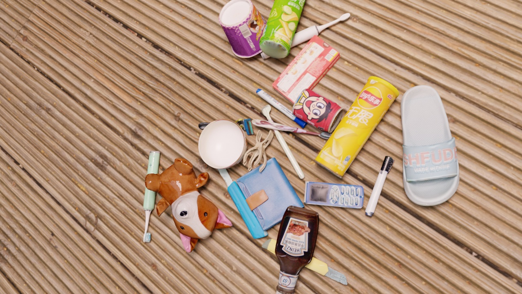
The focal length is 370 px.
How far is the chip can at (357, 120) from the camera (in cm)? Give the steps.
Edge pixels: (386, 81), (328, 170)
True size across the view ~ 22.2 cm
Apparent size = sqrt((386 - 328)**2 + (170 - 81)**2) = 106 px
Distance from the camera = focal length * true size / apparent size = 370 * 22.2 / 106 = 77.5 cm
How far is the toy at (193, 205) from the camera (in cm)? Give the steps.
Edge pixels: (147, 174), (191, 251)
True size across the view ~ 20.0 cm
Apparent size = sqrt((191 - 147)**2 + (251 - 174)**2) = 89 px
Distance from the camera = focal length * true size / apparent size = 370 * 20.0 / 89 = 83.1 cm
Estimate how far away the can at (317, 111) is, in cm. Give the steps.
Edge pixels: (297, 99), (339, 122)
True size across the view ~ 10.4 cm
Apparent size = sqrt((339 - 297)**2 + (122 - 99)**2) = 48 px
Distance from the camera = focal length * true size / apparent size = 370 * 10.4 / 48 = 80.2 cm
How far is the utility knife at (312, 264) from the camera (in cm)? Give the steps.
Edge pixels: (264, 242), (346, 279)
True size across the view ~ 19.0 cm
Apparent size = sqrt((346 - 264)**2 + (279 - 242)**2) = 90 px
Distance from the camera = focal length * true size / apparent size = 370 * 19.0 / 90 = 78.1 cm
